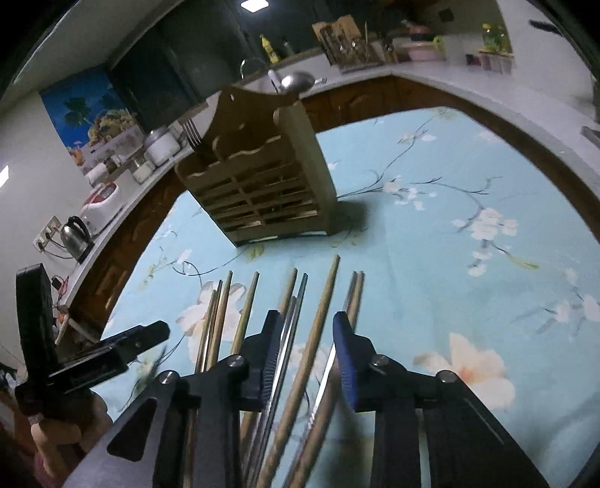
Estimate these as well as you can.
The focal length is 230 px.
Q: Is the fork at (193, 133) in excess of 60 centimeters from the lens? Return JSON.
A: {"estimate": false}
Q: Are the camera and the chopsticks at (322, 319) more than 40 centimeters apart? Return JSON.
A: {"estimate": false}
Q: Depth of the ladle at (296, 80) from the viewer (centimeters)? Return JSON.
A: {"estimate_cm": 18.7}
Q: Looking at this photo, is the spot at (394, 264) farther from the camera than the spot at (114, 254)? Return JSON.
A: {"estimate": false}
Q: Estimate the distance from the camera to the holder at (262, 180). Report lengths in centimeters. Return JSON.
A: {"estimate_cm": 21.2}
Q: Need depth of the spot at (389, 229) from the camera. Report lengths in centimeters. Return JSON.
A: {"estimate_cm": 21.6}
